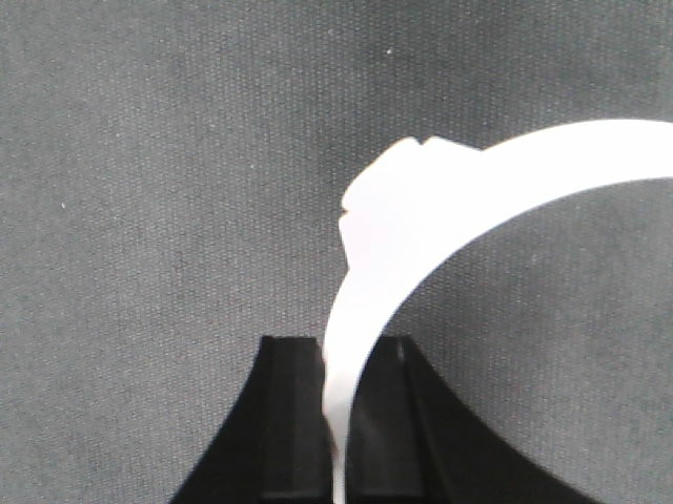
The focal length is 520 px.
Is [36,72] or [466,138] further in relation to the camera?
[36,72]

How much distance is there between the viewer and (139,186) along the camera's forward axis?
0.221m

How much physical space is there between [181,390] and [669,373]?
0.643 feet

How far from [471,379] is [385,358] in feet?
0.396

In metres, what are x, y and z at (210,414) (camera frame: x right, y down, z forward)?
(-0.055, 0.079, 0.228)

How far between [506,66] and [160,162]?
141mm

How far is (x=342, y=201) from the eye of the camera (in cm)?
20.5

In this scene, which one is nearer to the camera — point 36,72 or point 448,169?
point 448,169

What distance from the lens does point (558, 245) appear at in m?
0.197

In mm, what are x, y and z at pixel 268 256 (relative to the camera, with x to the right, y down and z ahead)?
(-28, 9, 214)

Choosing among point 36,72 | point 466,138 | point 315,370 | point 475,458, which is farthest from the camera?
point 36,72

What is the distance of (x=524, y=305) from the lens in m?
0.202

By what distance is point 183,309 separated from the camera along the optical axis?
0.223 m

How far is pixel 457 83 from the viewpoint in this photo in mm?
192

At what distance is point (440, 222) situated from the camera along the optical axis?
0.098m

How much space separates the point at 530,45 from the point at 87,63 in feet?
0.578

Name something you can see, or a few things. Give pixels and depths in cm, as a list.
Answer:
- white arched strip (421, 221): 9.9 cm

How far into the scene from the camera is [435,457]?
7.3 centimetres
